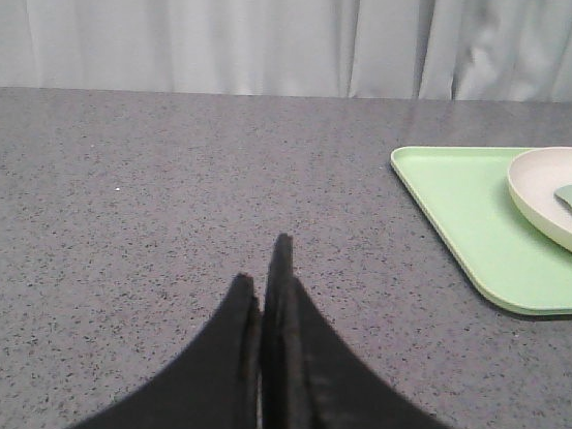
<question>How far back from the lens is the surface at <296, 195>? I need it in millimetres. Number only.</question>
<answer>501</answer>
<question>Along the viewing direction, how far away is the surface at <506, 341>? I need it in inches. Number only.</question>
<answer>14.0</answer>
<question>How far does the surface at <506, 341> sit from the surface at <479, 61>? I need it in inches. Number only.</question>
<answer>21.3</answer>
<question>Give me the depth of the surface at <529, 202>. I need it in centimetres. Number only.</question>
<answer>45.9</answer>
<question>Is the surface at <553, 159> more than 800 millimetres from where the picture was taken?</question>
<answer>no</answer>
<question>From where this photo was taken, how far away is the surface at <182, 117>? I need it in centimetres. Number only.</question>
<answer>65.0</answer>
